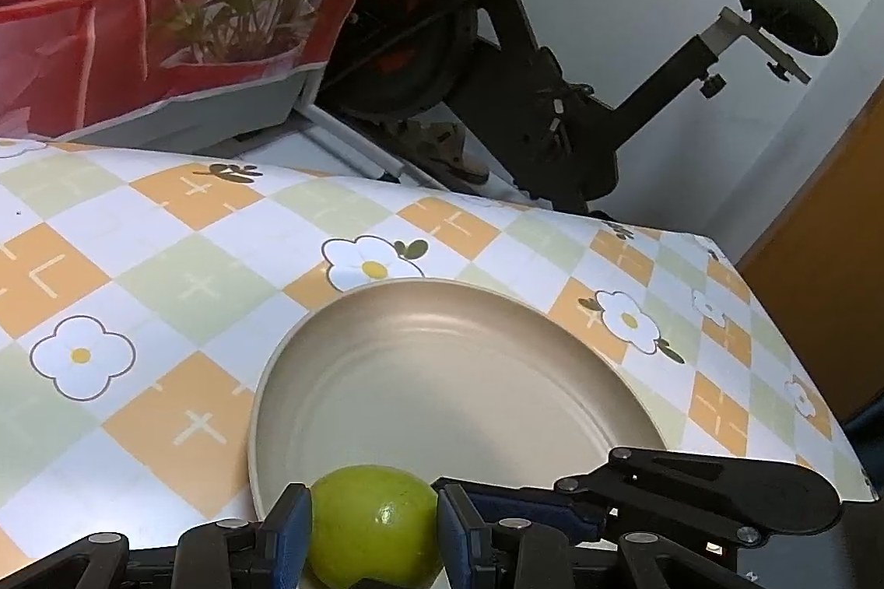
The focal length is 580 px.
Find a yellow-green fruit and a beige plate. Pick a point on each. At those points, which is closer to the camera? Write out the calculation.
Yellow-green fruit: pixel (372, 511), depth ≈ 15.6 cm
Beige plate: pixel (428, 378), depth ≈ 25.8 cm
Depths: 15.6 < 25.8
Closer to the camera: yellow-green fruit
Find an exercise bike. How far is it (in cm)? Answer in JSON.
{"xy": [411, 51], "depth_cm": 110.8}
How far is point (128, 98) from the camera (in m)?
0.770
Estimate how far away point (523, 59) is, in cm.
100.5
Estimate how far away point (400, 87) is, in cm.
117.5
